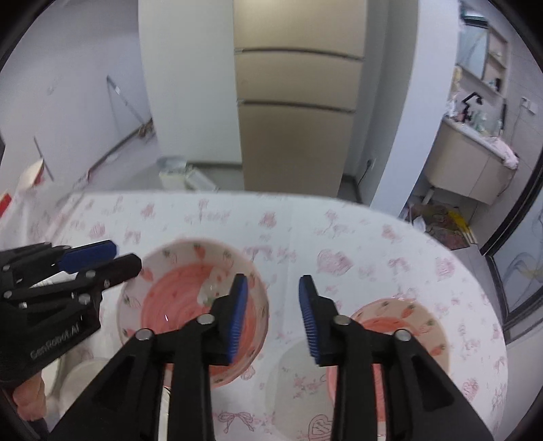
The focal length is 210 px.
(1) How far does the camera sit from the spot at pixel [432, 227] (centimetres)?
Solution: 127.6 centimeters
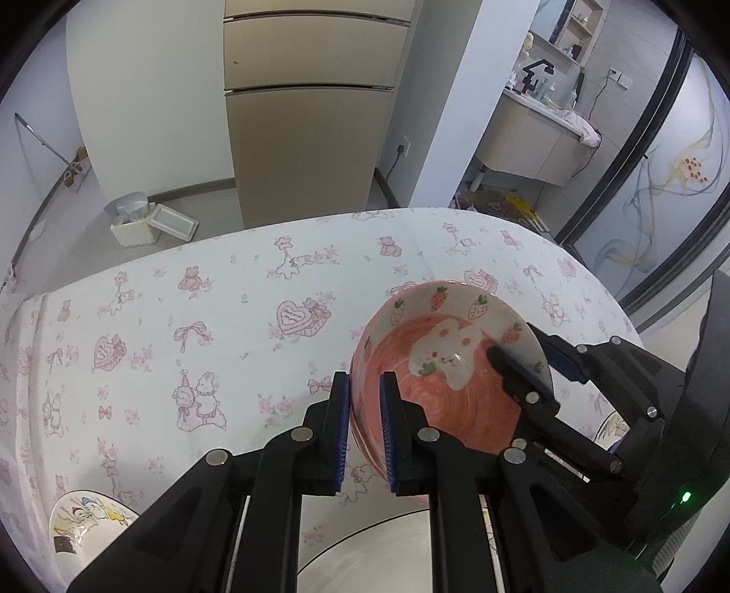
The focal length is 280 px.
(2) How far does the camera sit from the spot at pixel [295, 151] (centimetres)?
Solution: 80.4 centimeters
